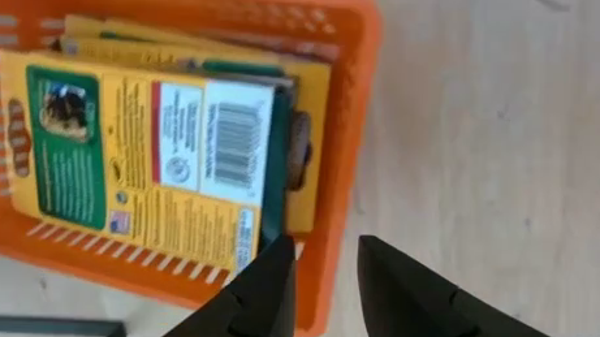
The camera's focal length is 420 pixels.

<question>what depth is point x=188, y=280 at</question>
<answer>Looks like 164 mm.</answer>
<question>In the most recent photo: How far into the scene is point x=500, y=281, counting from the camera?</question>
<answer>Depth: 191 mm.</answer>
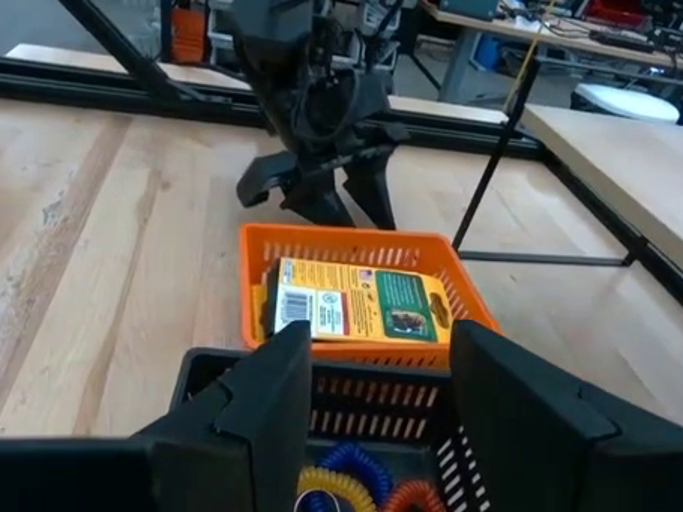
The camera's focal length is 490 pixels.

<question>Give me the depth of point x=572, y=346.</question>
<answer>Around 387 mm.</answer>
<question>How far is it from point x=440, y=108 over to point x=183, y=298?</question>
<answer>Just about 554 mm.</answer>
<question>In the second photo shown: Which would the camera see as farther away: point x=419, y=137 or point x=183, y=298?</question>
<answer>My answer is point x=419, y=137.</answer>
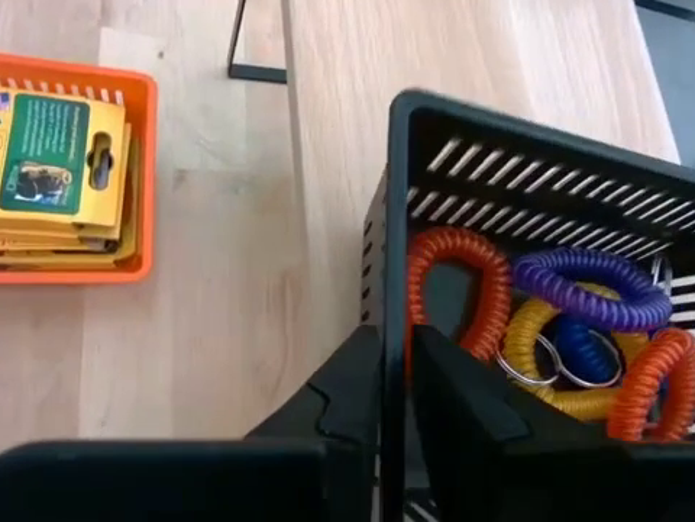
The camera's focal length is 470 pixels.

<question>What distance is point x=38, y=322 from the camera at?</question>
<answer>Estimated at 249 mm.</answer>
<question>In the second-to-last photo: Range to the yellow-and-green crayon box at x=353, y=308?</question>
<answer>302 mm from the camera.</answer>
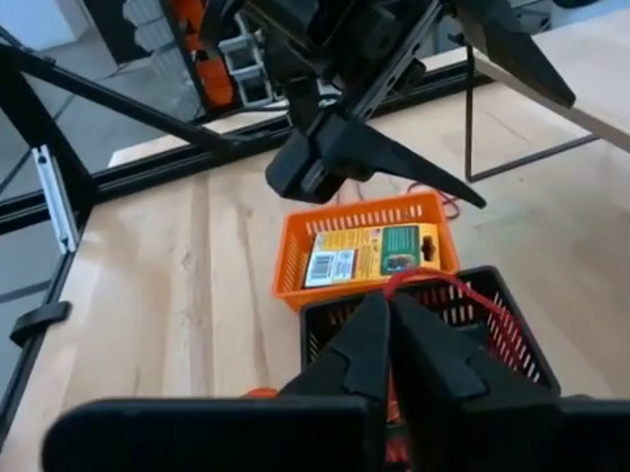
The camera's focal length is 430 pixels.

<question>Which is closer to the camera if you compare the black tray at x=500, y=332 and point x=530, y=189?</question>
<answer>the black tray at x=500, y=332</answer>
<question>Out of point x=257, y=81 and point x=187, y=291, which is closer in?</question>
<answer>That would be point x=187, y=291.</answer>
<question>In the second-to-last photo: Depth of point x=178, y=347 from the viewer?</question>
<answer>Looks like 269 mm.</answer>
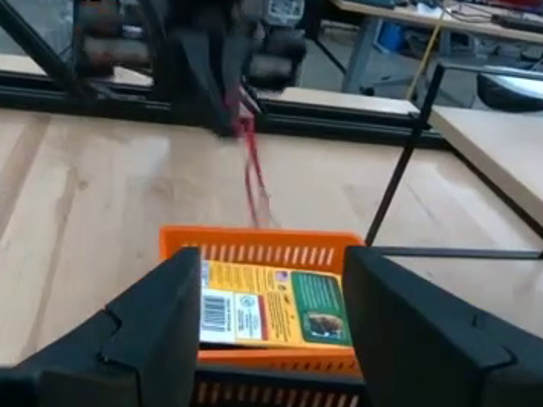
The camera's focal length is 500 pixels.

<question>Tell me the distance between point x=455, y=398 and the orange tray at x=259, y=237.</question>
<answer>Somewhere around 298 mm.</answer>
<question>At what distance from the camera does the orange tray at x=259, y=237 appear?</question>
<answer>The camera is 363 mm from the orange tray at x=259, y=237.</answer>
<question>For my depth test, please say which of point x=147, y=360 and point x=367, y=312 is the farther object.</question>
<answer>Point x=367, y=312 is further.</answer>
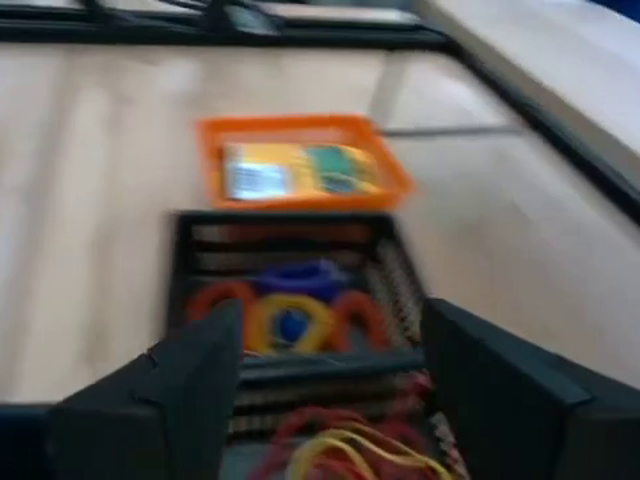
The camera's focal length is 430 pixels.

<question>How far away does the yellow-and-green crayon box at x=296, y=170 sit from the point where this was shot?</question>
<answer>I'd estimate 345 mm.</answer>
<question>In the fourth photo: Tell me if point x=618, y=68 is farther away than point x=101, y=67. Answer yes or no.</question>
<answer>no</answer>
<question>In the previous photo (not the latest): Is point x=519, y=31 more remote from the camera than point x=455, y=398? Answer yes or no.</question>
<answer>yes</answer>
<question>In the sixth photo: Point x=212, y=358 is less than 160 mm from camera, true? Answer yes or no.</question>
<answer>yes</answer>
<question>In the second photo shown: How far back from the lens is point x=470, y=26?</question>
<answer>2009 mm, roughly.</answer>
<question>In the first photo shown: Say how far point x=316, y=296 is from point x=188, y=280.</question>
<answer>I'd say 52 mm.</answer>
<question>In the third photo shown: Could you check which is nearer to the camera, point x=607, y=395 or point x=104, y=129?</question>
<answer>Point x=607, y=395 is nearer the lens.</answer>
